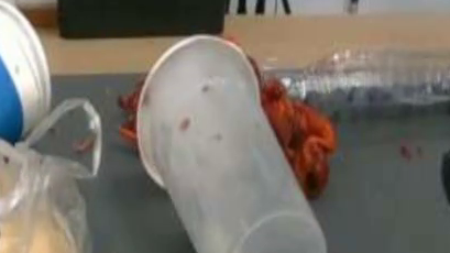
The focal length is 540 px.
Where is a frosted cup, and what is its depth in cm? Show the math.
Pixel: (210, 150)
Opposite edges: (175, 206), (285, 160)
Span in pixels = √((285 − 175)² + (206 − 160)²) = 119 px
Physical span ≈ 6.4 cm
Depth = focal length × physical span / span in pixels = 540 × 6.4 / 119 = 29.0 cm
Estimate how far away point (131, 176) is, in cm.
41.1
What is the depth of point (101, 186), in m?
0.40
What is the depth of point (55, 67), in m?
0.62
